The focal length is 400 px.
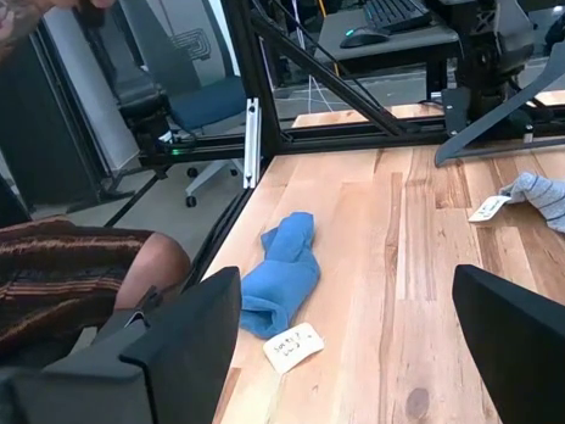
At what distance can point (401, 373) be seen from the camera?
31.2 cm

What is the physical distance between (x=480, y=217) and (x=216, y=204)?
195.8 cm

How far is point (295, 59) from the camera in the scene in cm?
60.3

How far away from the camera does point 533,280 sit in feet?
1.158

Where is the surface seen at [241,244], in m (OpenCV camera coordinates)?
(-0.051, 0.041, 0.512)

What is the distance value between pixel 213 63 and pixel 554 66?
2.131 meters

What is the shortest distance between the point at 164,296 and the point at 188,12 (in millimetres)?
2195

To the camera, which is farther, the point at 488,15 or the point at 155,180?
the point at 155,180

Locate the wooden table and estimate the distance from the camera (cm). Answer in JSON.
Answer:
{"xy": [431, 299], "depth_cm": 36.7}

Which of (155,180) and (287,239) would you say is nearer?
(287,239)

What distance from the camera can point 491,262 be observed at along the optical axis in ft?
1.266

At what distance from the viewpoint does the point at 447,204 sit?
1.583 feet

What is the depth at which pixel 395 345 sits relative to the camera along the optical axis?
33.5cm

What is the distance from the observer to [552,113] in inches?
22.70

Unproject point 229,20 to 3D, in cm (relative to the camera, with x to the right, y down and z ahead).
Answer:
(-7.7, -28.4, 58.8)

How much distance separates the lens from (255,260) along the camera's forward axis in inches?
18.90

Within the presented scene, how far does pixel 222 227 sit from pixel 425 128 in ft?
1.192

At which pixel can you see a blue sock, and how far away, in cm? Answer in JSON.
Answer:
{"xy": [281, 275], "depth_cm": 40.5}

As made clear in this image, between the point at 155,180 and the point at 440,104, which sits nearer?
the point at 440,104
